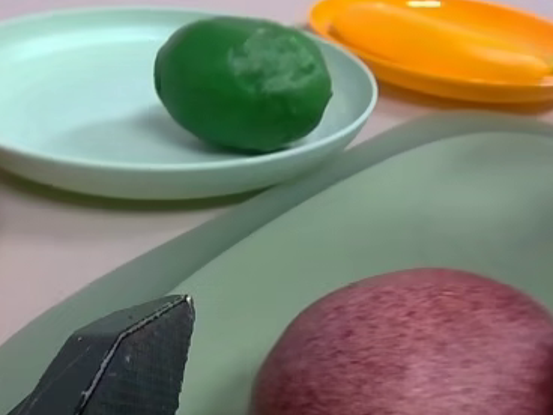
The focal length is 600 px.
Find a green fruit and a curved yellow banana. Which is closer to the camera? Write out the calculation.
Green fruit: pixel (247, 83), depth: about 23.4 cm
Curved yellow banana: pixel (377, 20), depth: about 39.3 cm
Comparison: 23.4 < 39.3
Closer to the camera: green fruit
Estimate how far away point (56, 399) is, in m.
0.065
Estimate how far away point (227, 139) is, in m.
0.247
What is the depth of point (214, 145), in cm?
25.7
